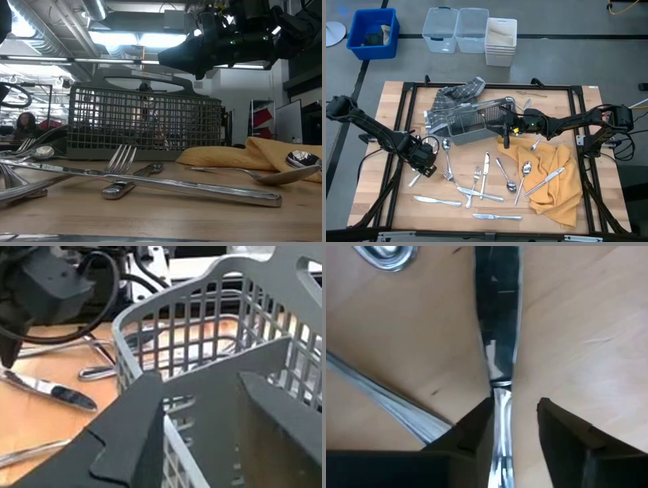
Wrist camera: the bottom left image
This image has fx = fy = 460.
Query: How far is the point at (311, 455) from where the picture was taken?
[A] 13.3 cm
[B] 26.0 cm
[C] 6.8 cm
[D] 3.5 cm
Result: [C] 6.8 cm
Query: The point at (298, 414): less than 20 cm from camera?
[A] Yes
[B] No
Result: [A] Yes
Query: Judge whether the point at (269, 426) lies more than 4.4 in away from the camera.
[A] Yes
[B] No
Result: [B] No
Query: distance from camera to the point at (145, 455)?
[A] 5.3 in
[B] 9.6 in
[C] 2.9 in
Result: [C] 2.9 in
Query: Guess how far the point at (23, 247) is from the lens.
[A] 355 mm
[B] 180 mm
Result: [A] 355 mm
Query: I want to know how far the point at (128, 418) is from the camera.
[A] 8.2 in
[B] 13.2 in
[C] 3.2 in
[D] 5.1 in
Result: [C] 3.2 in
